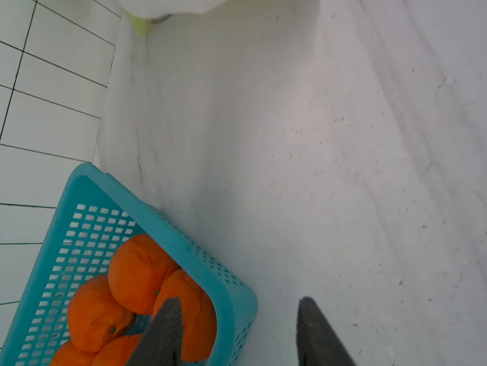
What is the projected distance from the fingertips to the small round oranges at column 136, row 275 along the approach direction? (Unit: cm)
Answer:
Along the gripper's pointing direction, the small round oranges at column 136, row 275 lie ahead of the fingertips by 14.3 centimeters.
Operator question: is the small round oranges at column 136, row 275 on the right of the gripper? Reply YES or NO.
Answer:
NO.
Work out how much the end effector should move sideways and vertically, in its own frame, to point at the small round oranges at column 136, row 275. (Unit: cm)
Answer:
Aligning the claw with the small round oranges at column 136, row 275 in the gripper's own frame takes 9.4 centimeters left and 15.4 centimeters down.
